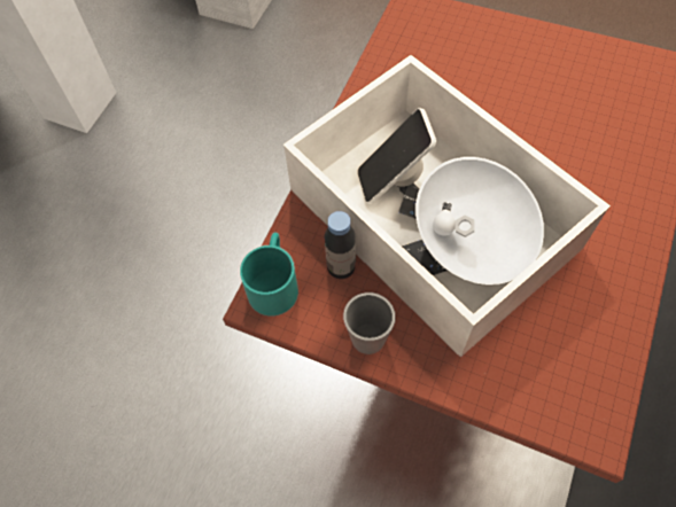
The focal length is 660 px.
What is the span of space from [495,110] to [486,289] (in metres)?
0.342

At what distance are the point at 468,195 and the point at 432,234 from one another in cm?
9.3

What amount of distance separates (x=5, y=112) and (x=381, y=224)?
5.712 feet

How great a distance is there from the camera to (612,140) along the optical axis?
1115 mm

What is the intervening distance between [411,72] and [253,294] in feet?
1.454

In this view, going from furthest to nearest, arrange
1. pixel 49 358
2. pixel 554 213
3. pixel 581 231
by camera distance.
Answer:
1. pixel 49 358
2. pixel 554 213
3. pixel 581 231

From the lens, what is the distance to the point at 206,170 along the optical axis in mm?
2077

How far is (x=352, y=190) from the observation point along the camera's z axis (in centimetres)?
107.9

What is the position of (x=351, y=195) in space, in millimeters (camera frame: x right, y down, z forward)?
(22, -94, 1075)

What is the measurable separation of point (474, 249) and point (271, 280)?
0.993 feet

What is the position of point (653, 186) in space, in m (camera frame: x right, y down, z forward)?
(0.493, -0.106, 1.071)

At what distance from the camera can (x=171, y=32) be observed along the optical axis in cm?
236.9

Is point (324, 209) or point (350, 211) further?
point (324, 209)

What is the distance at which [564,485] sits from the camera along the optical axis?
63.78 inches

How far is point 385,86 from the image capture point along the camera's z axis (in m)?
1.048

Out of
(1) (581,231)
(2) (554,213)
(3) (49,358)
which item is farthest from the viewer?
(3) (49,358)

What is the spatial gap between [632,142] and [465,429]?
859mm

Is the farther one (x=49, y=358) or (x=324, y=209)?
(x=49, y=358)

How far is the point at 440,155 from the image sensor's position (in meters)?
1.107

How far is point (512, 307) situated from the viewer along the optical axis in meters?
0.957

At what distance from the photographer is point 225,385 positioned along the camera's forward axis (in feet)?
5.734

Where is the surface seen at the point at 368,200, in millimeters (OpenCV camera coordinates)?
(49, -84, 1051)
